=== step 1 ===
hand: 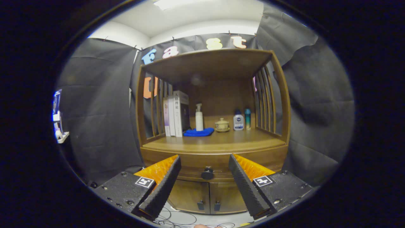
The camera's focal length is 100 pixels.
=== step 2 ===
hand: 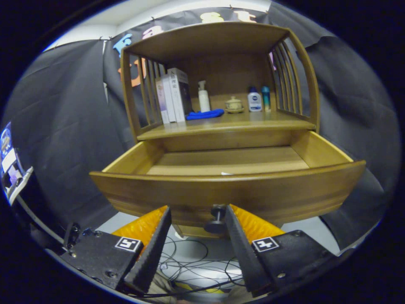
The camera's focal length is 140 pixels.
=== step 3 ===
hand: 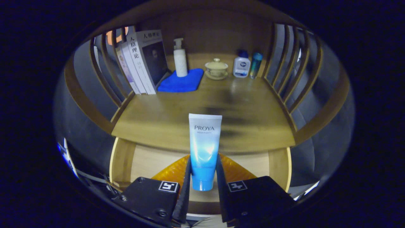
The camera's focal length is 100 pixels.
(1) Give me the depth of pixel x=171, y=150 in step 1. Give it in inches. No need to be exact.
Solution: around 12 inches
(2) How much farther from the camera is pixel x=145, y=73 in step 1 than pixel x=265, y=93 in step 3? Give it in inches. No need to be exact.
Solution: 2 inches
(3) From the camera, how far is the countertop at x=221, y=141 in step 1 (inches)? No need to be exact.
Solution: around 15 inches
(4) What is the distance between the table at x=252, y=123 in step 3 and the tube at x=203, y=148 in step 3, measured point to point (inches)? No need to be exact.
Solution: around 6 inches
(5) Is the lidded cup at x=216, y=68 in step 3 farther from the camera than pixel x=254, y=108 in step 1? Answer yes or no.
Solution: no
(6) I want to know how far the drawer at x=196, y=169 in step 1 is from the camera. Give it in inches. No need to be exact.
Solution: around 11 inches
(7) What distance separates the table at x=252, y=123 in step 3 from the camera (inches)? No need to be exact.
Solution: around 9 inches
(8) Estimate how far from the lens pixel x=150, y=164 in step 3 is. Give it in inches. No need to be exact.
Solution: around 10 inches
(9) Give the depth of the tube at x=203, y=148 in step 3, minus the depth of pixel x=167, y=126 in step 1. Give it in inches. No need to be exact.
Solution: -15 inches
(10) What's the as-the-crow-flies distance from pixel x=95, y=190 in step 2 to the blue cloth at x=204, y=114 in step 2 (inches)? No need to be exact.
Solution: around 43 inches
